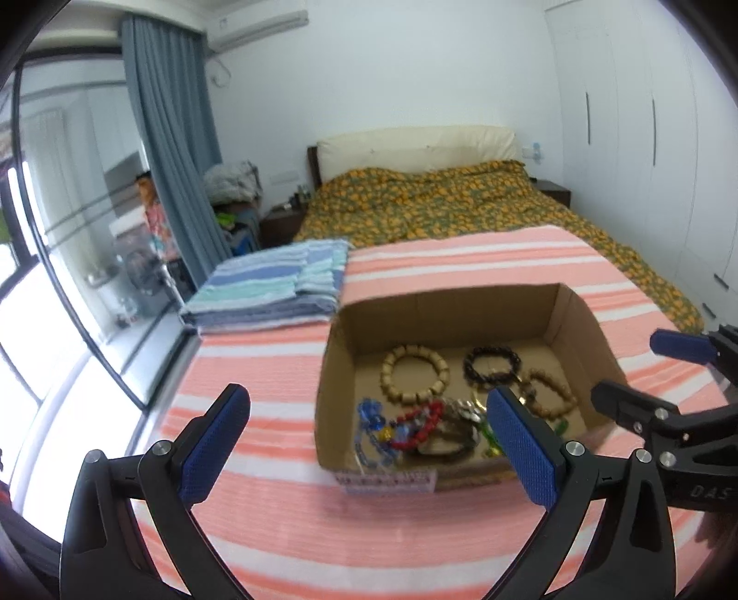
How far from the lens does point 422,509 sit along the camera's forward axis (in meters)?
0.21

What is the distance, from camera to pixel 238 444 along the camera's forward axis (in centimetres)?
29.2

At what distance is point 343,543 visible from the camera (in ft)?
0.63

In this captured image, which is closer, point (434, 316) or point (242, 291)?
point (434, 316)

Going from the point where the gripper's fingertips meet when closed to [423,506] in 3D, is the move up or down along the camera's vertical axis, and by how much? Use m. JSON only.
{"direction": "down", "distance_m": 0.153}

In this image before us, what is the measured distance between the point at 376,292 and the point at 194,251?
146.1 cm

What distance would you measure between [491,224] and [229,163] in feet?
6.98

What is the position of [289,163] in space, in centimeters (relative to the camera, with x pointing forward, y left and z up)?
(214.5, 65.3, 120.7)

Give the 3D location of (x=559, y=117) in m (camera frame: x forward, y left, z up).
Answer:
(1.795, -1.846, 1.795)

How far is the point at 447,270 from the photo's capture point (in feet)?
1.76

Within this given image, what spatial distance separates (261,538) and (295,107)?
99.44 inches

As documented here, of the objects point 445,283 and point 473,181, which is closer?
point 445,283

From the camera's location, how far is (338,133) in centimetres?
200.3

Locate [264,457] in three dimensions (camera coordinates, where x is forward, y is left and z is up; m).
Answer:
(0.278, 0.116, -0.173)

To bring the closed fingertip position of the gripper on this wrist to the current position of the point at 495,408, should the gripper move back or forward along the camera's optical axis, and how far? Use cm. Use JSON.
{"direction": "back", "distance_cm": 3.1}

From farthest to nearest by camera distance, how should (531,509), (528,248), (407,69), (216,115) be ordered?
(216,115), (407,69), (528,248), (531,509)

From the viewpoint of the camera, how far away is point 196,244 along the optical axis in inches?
57.79

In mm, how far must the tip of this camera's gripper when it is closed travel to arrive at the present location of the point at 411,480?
122

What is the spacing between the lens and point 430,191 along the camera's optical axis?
1866 millimetres

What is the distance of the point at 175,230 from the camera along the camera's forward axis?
4.394 ft

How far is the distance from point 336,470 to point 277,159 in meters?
2.48

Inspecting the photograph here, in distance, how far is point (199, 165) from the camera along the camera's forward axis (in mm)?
1780

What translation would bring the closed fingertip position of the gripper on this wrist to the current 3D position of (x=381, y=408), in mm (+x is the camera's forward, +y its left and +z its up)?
(180, -18, -83)

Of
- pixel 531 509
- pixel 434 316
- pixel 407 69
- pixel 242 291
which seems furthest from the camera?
pixel 407 69

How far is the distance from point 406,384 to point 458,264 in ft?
1.02

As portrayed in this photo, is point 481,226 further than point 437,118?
No

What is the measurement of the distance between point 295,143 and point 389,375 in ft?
7.58
